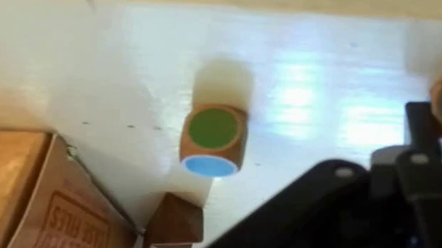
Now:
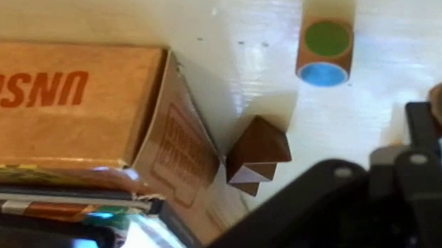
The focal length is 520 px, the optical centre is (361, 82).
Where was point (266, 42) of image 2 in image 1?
[158, 126]
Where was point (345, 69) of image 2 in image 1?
[234, 161]
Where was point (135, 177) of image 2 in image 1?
out of view
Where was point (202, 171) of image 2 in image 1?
out of view
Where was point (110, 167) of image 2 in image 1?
out of view
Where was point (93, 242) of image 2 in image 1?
out of view
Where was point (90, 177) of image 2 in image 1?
out of view
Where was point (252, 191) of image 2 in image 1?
out of view
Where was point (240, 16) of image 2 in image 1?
[123, 102]
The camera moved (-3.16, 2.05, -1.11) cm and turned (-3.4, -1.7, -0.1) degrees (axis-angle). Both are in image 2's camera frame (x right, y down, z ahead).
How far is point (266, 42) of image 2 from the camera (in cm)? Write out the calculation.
In image 1: (158, 126)
Lens distortion: small
Without the rotation = (158, 126) rotated by (3.4, 1.7, 0.1) degrees = (176, 94)
Disparity in x = 176 - 266 = -90 px
Pixels from centre = 176 - 361 = -185 px
Depth = (focal length × move right - pixels from centre × move ahead) / disparity = (520 × (-3.16) - (-185) × (-1.11)) / (-90) = (-1643.2 - 205.35) / (-90) = -1848.55 / (-90) = 20.5 cm
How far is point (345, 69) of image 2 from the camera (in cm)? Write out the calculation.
In image 1: (234, 161)
Lens distortion: small
Without the rotation = (234, 161) rotated by (3.4, 1.7, 0.1) degrees = (251, 129)
Disparity in x = 251 - 345 = -94 px
Pixels from centre = 251 - 361 = -110 px
Depth = (focal length × move right - pixels from centre × move ahead) / disparity = (520 × (-3.16) - (-110) × (-1.11)) / (-94) = (-1643.2 - 122.1) / (-94) = -1765.3 / (-94) = 18.8 cm
